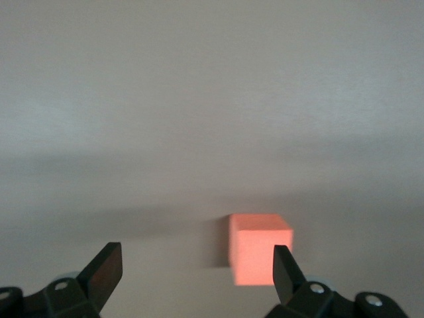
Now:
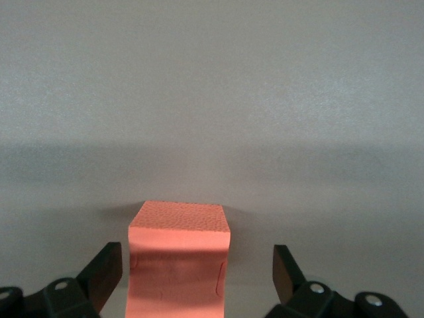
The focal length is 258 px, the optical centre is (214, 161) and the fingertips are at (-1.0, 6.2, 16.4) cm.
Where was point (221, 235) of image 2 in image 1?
[285, 233]
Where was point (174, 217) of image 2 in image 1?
[255, 223]
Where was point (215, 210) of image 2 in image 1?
[277, 216]
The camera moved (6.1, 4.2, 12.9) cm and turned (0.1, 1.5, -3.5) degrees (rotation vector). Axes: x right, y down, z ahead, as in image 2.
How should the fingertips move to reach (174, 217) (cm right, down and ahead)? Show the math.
In image 1: (255, 223)
Lens distortion: small
Corrected for the turn = (255, 223) rotated by (-0.1, -1.5, 3.5) degrees = (244, 225)
Shift in x = 244 - 174 = 70 px
Pixels from centre = 244 - 214 = 30 px
Depth = (focal length × move right - pixels from centre × move ahead) / shift = (258 × 6.1 - 30 × 12.9) / 70 = (1573.8 - 387) / 70 = 1186.8 / 70 = 17.0 cm
Right of the camera = (x - centre x) × depth / focal length = (174 - 214) × 17.0 / 258 = -2.6 cm
Down from the camera = (y - centre y) × depth / focal length = (217 - 161) × 17.0 / 258 = 3.7 cm
From the fingertips = (right, down, depth) - fingertips = (-2.6, 3.7, 17.0) - (-1.0, 6.2, 16.4) = (-1.6, -2.5, 0.6) cm
Between the fingers? no
